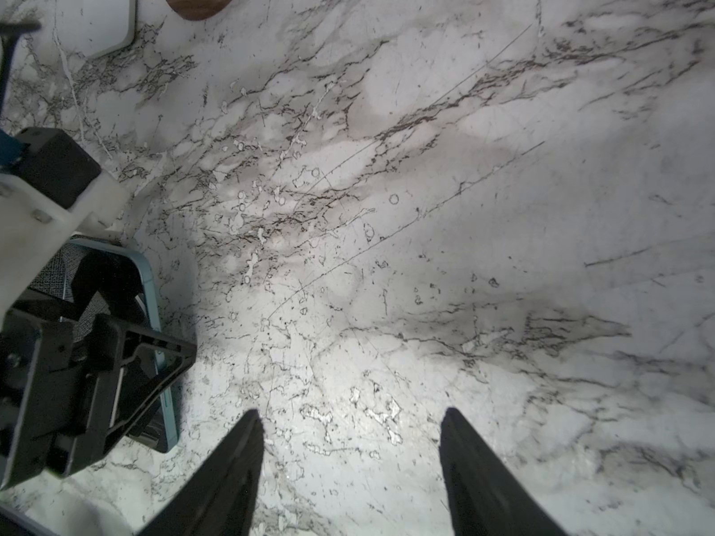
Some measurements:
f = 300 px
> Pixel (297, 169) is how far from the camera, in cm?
19
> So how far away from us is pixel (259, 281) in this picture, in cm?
20
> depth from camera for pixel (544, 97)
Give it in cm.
14
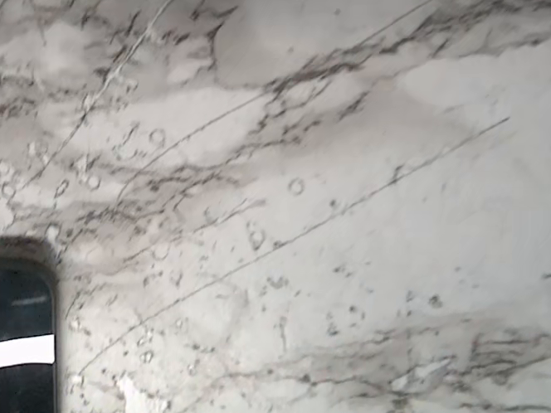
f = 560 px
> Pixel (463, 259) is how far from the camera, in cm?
23
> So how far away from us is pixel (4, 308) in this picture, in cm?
19
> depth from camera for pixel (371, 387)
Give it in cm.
24
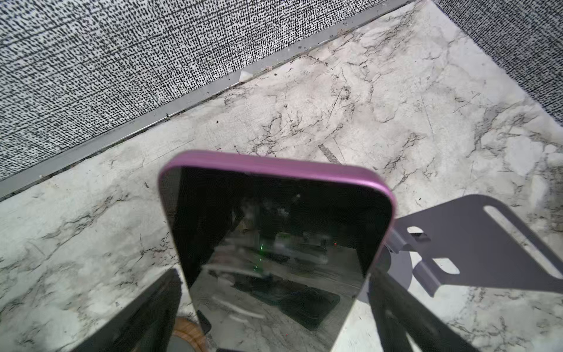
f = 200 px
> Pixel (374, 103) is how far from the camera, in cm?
27
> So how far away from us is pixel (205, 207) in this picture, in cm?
6
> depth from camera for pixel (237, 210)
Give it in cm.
6
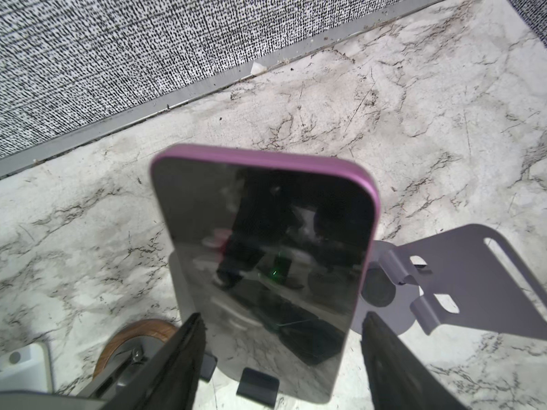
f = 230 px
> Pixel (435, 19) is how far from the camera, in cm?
28
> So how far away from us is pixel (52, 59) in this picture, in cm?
23
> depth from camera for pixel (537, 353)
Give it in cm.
20
